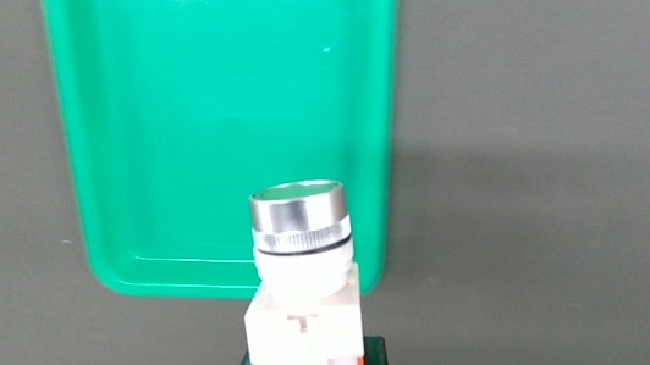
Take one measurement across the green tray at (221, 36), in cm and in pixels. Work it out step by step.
Real size ≈ 26.1 cm
Edge pixels: (61, 102), (390, 102)
Size in the image = 390 − 61 = 329 px
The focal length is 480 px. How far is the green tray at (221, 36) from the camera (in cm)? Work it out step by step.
Depth = focal length × real size ÷ size in the image = 480 × 26.1 ÷ 329 = 38.1 cm
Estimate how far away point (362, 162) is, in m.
0.41
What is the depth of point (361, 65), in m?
0.39
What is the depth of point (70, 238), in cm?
44.6
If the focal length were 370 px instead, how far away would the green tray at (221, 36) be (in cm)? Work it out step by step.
Depth = focal length × real size ÷ size in the image = 370 × 26.1 ÷ 329 = 29.4 cm
